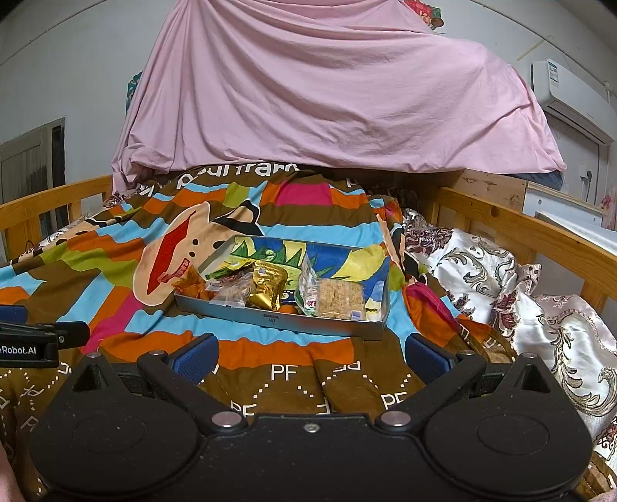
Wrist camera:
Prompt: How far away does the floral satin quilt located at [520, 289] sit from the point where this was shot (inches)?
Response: about 12.9 inches

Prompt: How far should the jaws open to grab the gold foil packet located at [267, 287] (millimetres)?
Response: about 50 millimetres

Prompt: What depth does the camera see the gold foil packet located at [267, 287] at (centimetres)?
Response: about 46.9 centimetres

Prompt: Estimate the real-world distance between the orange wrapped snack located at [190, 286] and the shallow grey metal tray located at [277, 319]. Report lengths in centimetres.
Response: about 16.6 centimetres

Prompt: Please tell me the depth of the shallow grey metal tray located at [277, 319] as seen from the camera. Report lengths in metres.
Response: about 0.422 metres

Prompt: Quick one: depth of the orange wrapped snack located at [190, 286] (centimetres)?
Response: about 46.0 centimetres

